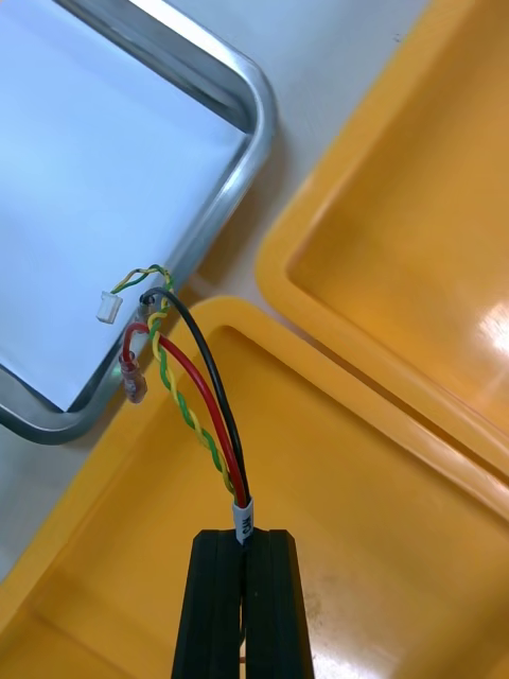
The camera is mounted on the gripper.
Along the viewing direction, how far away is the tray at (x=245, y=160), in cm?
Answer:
~23.3 cm
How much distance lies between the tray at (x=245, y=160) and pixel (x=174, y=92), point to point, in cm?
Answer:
~7.0 cm
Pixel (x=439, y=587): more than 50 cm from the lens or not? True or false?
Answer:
false
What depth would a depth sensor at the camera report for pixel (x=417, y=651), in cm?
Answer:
~30.0 cm
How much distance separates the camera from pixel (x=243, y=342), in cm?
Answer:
~27.5 cm
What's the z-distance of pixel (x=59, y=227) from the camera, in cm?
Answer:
~26.8 cm
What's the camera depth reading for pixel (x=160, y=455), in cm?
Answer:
~28.7 cm
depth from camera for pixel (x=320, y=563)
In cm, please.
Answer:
~29.4 cm
